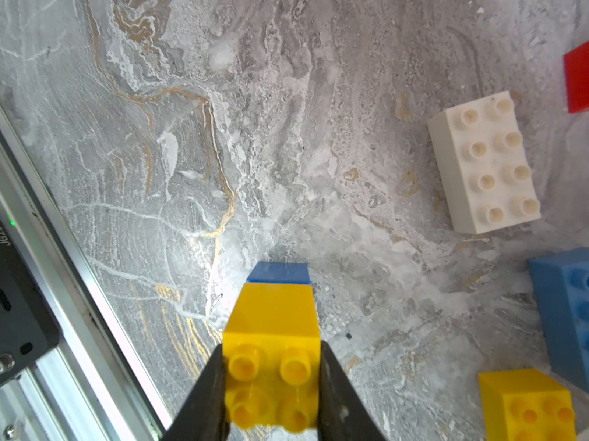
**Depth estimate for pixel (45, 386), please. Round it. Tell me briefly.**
Looking through the camera, pixel (45, 386) is about 16cm away.

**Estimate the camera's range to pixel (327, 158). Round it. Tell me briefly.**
From the viewpoint of this photo, pixel (327, 158) is 16cm away.

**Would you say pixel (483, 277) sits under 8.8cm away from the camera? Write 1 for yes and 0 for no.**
0

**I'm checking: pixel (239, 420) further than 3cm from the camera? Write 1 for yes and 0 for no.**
1

